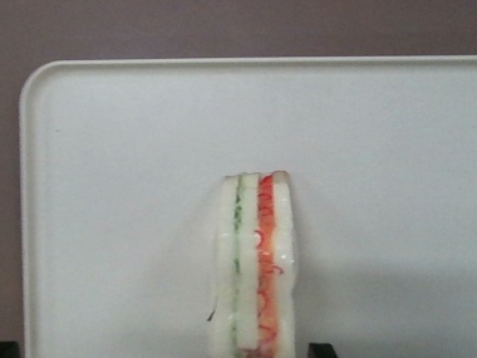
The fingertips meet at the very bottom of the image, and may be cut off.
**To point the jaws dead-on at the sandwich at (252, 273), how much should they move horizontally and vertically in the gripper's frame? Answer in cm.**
Move 4.4 centimeters right and 2.1 centimeters down.

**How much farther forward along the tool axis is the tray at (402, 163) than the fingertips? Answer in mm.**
199 millimeters forward.

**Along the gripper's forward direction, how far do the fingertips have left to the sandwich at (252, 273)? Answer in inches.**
Roughly 5.6 inches ahead of the tips.

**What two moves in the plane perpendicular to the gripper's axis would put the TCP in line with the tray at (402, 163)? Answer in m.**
It's 0.157 meters right and 0.042 meters up.

